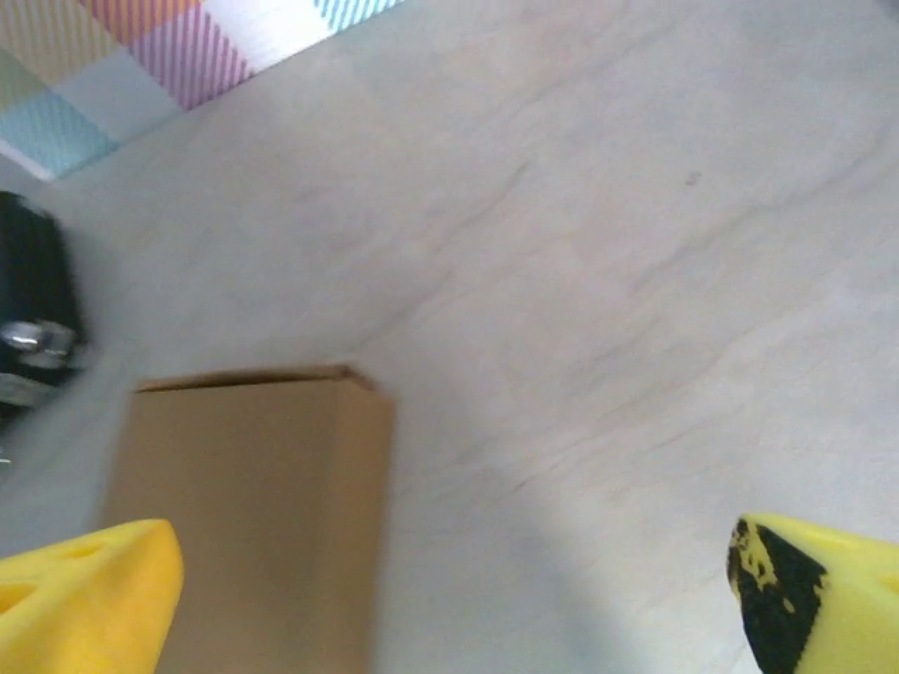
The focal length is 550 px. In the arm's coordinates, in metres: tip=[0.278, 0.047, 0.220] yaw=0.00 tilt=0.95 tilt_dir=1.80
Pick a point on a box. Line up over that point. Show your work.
Box: pixel (263, 464)
Spot straight below the gripper: (581, 585)
Gap right in the image ≈ -0.160 m
Gap up in the image ≈ 0.062 m
Image right, in the arm's axes = (cos(yaw), sin(yaw)) = (cos(0.00), sin(0.00)) = (1.000, 0.000)
Image up, in the arm's axes = (-sin(yaw), cos(yaw)) = (0.000, 1.000)
Move = gap right × image right + gap up × image up = -0.160 × (1.000, 0.000) + 0.062 × (0.000, 1.000) = (-0.160, 0.062) m
New position = tip + move = (0.278, 0.047) + (-0.160, 0.062) = (0.118, 0.109) m
Distance to move = √((-0.160)² + 0.062²) = 0.172 m
Lined up to begin with (within 0.02 m)? 0.172 ≥ 0.02, so no
